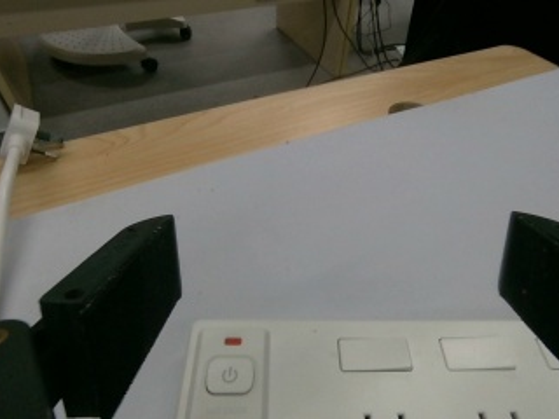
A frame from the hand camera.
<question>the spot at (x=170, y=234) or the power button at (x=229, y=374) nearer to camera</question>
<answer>The spot at (x=170, y=234)</answer>
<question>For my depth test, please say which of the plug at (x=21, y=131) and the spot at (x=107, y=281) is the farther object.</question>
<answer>The plug at (x=21, y=131)</answer>
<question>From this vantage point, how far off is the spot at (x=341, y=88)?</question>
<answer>Roughly 387 millimetres</answer>
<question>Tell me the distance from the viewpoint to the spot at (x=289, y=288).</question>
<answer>Roughly 203 millimetres</answer>
